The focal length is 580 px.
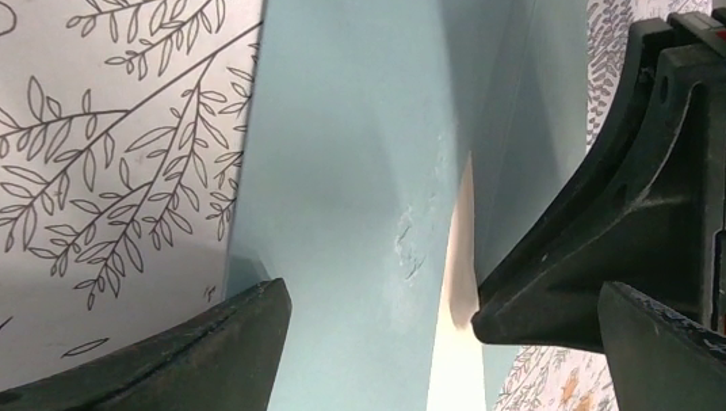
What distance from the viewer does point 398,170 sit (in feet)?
0.586

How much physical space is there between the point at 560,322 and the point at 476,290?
0.040 meters

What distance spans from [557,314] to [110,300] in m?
0.137

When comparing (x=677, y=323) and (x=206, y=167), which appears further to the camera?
(x=206, y=167)

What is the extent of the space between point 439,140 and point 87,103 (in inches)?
4.10

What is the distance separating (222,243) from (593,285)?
11.7 centimetres

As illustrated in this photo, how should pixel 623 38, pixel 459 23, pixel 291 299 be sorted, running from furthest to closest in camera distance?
pixel 623 38 → pixel 459 23 → pixel 291 299

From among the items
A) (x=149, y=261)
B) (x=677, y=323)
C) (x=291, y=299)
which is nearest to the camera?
(x=677, y=323)

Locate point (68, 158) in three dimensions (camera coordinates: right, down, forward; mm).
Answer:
(-54, -9, 117)

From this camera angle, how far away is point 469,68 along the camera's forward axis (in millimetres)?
192

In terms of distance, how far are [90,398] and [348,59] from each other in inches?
4.15

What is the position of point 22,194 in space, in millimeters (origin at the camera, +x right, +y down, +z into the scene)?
(-61, -2, 113)

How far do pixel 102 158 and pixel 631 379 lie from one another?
11.5cm

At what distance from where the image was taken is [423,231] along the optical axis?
7.52 inches

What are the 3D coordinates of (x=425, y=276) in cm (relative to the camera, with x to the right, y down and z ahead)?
(2.2, 2.4, 19.8)

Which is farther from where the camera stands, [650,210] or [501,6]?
[501,6]

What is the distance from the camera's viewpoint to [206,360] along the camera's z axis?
105mm

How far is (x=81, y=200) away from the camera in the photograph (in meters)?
0.121

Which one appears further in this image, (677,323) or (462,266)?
(462,266)

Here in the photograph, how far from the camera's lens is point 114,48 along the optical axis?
118mm

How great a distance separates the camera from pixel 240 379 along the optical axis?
4.74 inches

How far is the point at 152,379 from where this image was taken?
0.290ft

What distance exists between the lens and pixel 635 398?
11.1 cm
